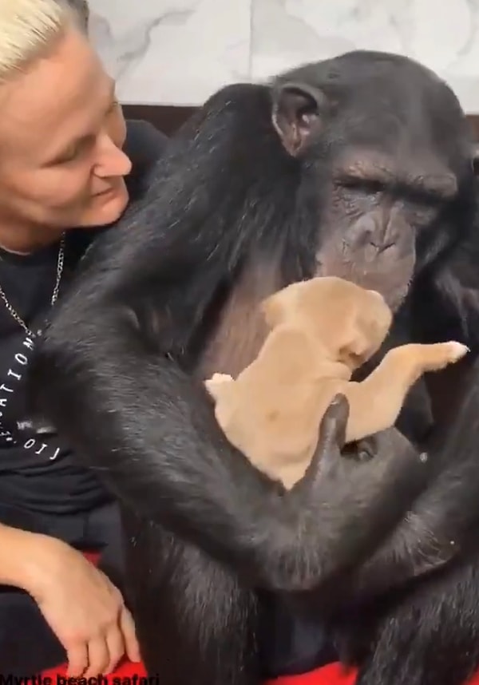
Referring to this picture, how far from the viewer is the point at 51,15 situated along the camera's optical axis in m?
0.73

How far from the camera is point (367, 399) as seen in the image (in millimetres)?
596

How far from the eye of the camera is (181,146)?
0.81 metres

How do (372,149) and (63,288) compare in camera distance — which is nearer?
(372,149)

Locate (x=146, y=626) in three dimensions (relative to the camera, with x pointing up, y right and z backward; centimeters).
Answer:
(-21, -7, -77)

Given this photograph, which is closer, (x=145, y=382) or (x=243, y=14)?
(x=145, y=382)

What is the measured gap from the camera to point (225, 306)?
0.79 metres

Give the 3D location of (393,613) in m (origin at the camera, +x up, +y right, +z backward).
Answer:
(-0.19, 0.11, -0.73)

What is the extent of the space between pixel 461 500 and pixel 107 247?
33 centimetres

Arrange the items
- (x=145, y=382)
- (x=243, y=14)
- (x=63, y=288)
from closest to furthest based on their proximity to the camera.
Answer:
(x=145, y=382), (x=63, y=288), (x=243, y=14)

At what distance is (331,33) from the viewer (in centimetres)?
149

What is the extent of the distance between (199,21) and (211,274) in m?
0.83

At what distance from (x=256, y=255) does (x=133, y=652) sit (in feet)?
1.16

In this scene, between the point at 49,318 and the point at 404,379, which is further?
the point at 49,318

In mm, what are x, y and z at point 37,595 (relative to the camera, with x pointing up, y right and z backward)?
(-212, -170, -860)

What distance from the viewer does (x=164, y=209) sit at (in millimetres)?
781

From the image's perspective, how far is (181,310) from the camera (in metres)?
0.77

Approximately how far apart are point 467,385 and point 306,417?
0.25m

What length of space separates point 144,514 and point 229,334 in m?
0.15

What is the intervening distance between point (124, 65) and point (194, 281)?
0.84m

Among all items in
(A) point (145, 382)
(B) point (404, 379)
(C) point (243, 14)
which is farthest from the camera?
(C) point (243, 14)

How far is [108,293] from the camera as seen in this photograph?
766mm

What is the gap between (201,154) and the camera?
79 cm
